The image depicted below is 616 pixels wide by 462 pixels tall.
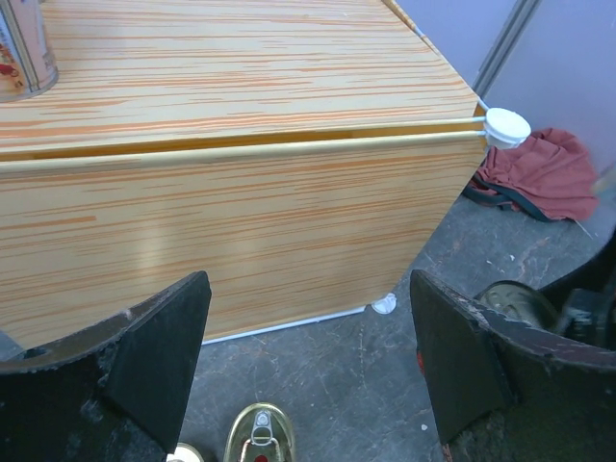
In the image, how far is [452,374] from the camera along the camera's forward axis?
3.94 inches

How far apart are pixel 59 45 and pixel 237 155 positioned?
6.42 inches

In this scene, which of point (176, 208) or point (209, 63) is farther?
point (209, 63)

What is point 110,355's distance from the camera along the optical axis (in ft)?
0.258

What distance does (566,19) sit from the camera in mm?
683

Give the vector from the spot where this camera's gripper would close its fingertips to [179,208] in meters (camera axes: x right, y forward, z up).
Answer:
(-0.089, 0.105, 0.034)

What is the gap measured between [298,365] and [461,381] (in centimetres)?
39.5

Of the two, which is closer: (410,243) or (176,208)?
(176,208)

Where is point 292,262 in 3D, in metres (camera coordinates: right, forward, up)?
(-0.021, 0.359, -0.030)

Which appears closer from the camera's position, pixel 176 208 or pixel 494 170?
pixel 176 208

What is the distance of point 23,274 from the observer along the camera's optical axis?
0.260 meters

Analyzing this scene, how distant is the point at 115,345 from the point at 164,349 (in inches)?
0.96

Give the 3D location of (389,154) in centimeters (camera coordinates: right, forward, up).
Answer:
(5.5, 27.4, 5.5)

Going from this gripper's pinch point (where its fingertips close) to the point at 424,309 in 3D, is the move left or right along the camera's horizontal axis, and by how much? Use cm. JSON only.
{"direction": "right", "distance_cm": 3.9}

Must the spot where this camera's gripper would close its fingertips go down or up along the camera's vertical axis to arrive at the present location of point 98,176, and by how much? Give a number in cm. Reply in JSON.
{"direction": "up", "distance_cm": 5.0}

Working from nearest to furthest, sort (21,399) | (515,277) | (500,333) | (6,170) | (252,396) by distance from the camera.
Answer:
(21,399) → (500,333) → (6,170) → (252,396) → (515,277)

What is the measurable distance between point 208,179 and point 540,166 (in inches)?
26.34

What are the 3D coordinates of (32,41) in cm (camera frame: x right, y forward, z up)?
(-16.0, 21.1, 10.7)

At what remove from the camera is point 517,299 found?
0.294 metres

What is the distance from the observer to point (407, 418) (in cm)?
44.6

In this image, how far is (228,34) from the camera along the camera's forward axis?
31.4 centimetres

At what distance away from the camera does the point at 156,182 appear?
230mm

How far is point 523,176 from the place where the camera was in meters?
0.687

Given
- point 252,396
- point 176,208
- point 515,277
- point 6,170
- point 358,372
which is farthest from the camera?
point 515,277

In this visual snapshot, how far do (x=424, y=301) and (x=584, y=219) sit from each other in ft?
2.358

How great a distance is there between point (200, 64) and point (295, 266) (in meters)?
0.194

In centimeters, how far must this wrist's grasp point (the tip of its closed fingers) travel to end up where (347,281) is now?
28.9
